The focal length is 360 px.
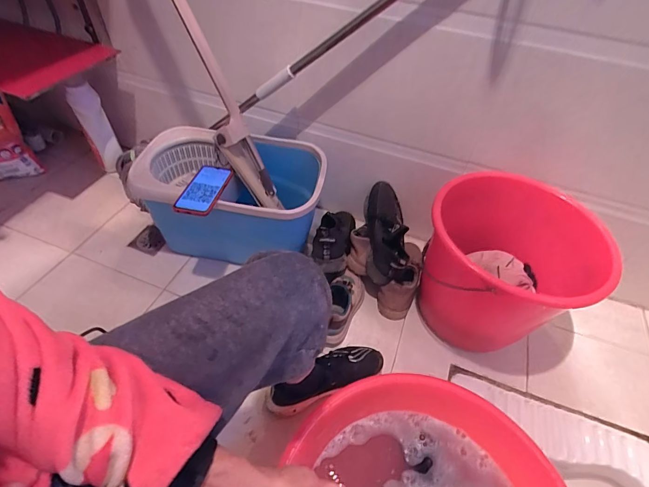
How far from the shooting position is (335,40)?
0.672 metres

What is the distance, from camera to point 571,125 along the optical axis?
2.595 feet

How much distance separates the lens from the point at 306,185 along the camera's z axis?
1.026m

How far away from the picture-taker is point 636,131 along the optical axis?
0.740m

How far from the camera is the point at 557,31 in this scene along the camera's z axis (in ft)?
2.144

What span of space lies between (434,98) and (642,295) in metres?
0.824

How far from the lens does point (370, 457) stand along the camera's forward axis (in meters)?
0.659

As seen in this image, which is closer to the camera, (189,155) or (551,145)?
(551,145)

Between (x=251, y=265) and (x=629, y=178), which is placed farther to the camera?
(x=629, y=178)

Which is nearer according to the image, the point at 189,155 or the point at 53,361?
the point at 53,361

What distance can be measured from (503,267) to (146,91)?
1164 mm

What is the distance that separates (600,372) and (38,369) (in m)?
1.105

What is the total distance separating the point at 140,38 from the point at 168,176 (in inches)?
15.78

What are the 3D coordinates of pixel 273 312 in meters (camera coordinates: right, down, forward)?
(-0.050, 0.069, 0.355)

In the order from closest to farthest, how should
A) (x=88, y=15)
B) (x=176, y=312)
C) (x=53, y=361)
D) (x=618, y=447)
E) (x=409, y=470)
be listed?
(x=53, y=361) < (x=176, y=312) < (x=409, y=470) < (x=618, y=447) < (x=88, y=15)

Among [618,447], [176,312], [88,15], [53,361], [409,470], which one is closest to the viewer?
[53,361]

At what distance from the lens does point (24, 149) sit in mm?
1169

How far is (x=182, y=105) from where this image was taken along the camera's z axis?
1117mm

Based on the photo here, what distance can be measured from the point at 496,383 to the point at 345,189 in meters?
0.654

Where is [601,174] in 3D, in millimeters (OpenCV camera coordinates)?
(658, -164, 843)

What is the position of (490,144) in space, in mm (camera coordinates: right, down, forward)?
(430, -257, 919)

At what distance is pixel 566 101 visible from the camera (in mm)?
749

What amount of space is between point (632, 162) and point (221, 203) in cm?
92.0
